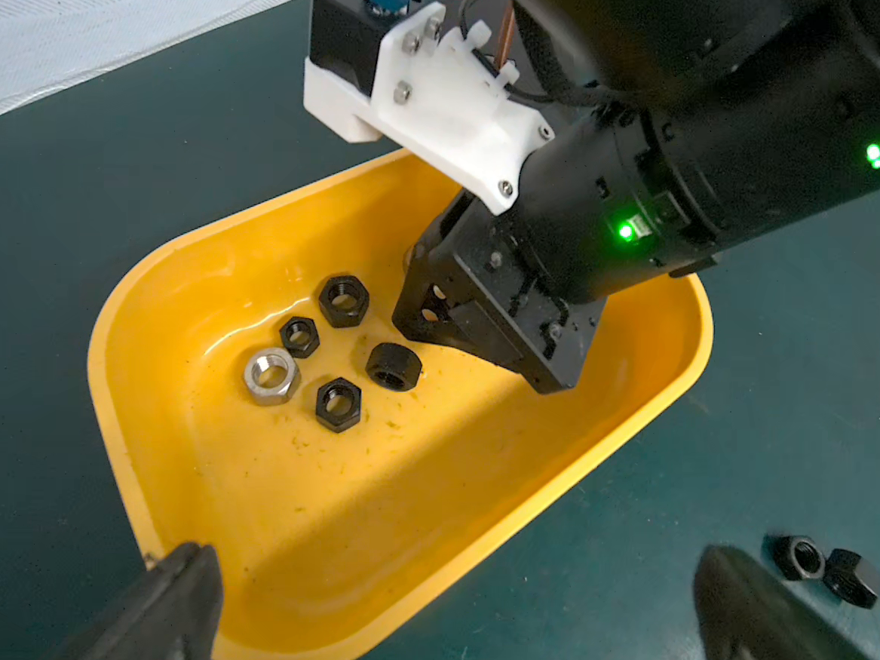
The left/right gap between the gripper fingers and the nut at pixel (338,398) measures 59 millimeters left.
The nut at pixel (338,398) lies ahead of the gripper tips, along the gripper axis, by 138 millimeters.
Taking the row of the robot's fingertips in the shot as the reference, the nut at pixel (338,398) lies above it.
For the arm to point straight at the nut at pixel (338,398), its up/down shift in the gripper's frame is 70 millimeters down.
